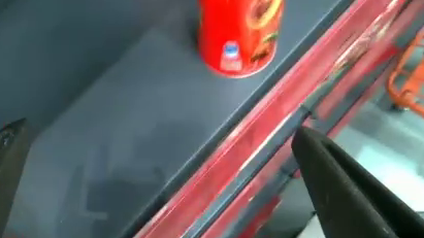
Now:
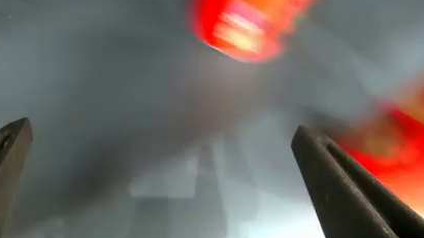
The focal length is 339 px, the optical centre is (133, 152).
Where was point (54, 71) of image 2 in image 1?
[32, 29]
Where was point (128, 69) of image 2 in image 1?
[79, 9]
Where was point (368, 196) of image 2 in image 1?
on the gripper
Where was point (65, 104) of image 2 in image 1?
[45, 45]
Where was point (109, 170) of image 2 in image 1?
[86, 72]
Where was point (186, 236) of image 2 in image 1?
[147, 91]
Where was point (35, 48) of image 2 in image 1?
[15, 21]
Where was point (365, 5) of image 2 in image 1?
out of view
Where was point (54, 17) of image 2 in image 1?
out of view
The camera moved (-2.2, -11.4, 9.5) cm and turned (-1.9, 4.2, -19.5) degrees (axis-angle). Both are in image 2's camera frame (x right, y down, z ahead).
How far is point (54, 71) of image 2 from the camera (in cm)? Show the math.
In image 1: (32, 29)
Lens distortion: small
With the camera's turn undone = (32, 29) rotated by (1.9, -4.2, 19.5) degrees = (54, -18)
Parallax in y = -18 - 71 = -89 px
Pixels from centre = -18 - 152 = -170 px
Depth = (focal length * move down - pixels from centre * move ahead) / parallax = (339 * (-11.4) - (-170) * 9.5) / (-89) = (-3864.6 - (-1615)) / (-89) = -2249.6 / (-89) = 25.3 cm
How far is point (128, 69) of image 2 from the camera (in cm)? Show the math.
In image 1: (79, 9)
Lens distortion: small
With the camera's turn undone = (79, 9) rotated by (1.9, -4.2, 19.5) degrees = (107, -20)
Parallax in y = -20 - 69 = -89 px
Pixels from centre = -20 - 152 = -172 px
Depth = (focal length * move down - pixels from centre * move ahead) / parallax = (339 * (-11.4) - (-172) * 9.5) / (-89) = (-3864.6 - (-1634)) / (-89) = -2230.6 / (-89) = 25.1 cm
